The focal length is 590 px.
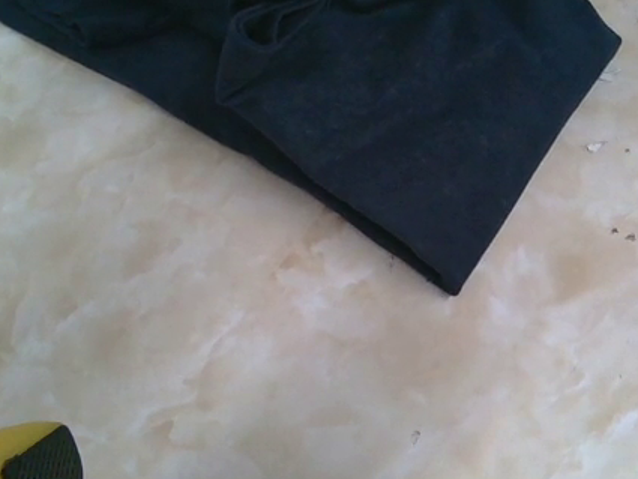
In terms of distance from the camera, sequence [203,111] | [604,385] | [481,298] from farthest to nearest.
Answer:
1. [203,111]
2. [481,298]
3. [604,385]

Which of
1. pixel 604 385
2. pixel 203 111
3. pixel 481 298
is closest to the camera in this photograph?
pixel 604 385

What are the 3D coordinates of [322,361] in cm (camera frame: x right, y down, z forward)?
(0.2, 5.5, 26.7)

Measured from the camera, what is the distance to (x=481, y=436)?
242 mm

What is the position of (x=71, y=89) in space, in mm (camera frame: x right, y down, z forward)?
(-148, -90, 367)

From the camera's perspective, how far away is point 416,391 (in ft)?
0.835

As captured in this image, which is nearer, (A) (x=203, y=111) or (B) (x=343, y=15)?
(B) (x=343, y=15)

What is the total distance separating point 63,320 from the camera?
0.293 metres

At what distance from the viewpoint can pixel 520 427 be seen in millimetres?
242

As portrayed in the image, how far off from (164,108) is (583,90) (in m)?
0.231

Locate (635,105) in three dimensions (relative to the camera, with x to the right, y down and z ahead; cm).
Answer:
(17.5, -7.4, 31.2)

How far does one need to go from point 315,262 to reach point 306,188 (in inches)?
1.60

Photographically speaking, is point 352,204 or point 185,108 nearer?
point 352,204

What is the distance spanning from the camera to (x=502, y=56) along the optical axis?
0.948 ft

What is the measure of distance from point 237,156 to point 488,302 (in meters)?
0.155

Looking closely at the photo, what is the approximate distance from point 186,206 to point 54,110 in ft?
0.373

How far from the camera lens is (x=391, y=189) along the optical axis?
10.94 inches

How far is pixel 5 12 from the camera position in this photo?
40.2cm

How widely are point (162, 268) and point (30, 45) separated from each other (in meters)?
0.196

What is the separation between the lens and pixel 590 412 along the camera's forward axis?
241mm

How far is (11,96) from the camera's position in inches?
14.52

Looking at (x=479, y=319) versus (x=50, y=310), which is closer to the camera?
(x=479, y=319)

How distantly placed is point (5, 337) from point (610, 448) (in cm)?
27.9
